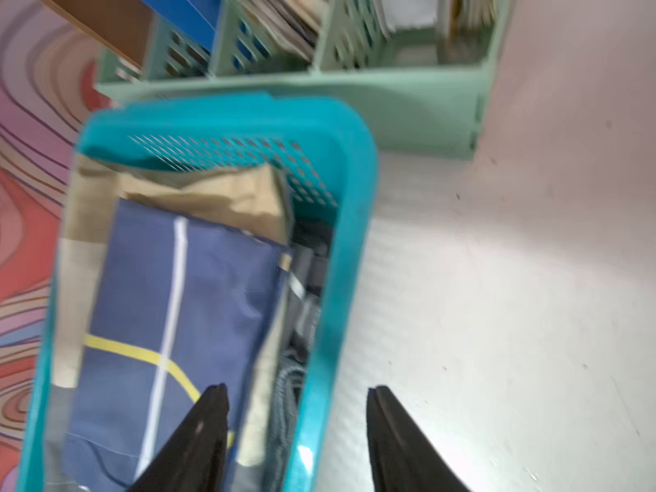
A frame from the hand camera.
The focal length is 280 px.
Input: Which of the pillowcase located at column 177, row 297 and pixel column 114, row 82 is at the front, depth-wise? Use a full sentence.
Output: The nearer to the camera, of the pillowcase located at column 177, row 297 and pixel column 114, row 82, is the pillowcase located at column 177, row 297.
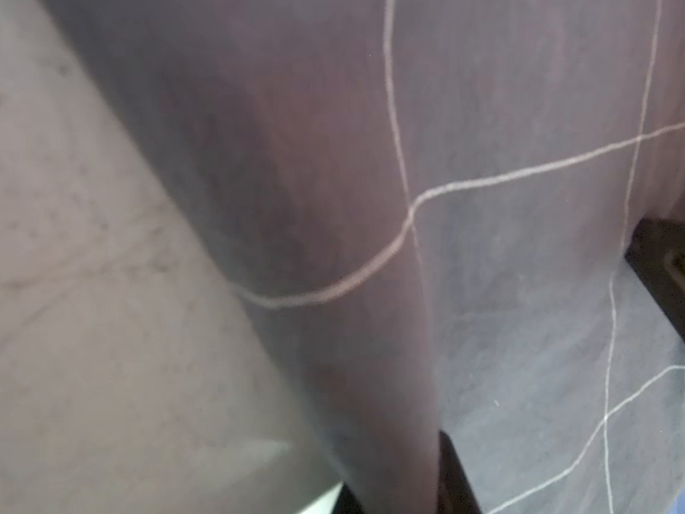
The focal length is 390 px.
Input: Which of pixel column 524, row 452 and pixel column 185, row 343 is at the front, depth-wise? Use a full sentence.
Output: The nearer to the camera, of pixel column 524, row 452 and pixel column 185, row 343, is pixel column 185, row 343.
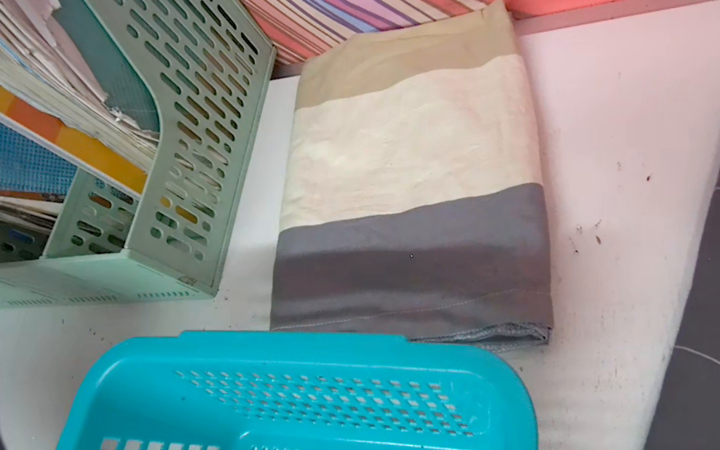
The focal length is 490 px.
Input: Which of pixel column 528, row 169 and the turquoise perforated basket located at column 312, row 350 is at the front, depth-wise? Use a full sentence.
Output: The nearer to the camera, of pixel column 528, row 169 and the turquoise perforated basket located at column 312, row 350, is the turquoise perforated basket located at column 312, row 350.
